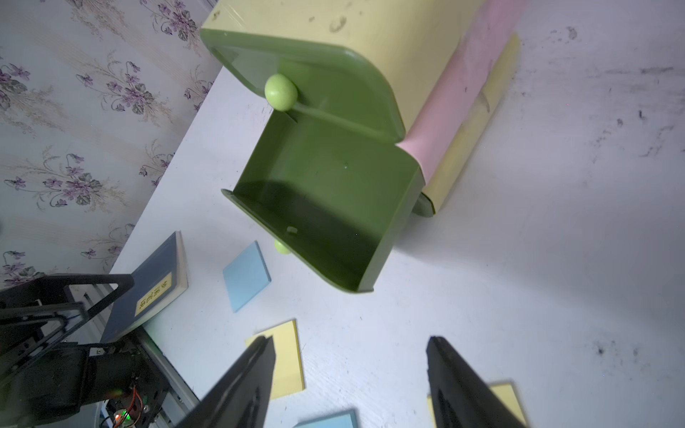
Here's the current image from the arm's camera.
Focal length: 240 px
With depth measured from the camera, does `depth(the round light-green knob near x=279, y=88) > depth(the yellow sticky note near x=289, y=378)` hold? no
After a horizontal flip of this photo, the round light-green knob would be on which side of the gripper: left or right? right
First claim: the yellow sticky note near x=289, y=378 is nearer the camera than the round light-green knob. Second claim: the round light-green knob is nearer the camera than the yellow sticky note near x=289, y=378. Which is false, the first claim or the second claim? the first claim
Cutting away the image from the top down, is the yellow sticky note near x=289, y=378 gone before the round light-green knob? no
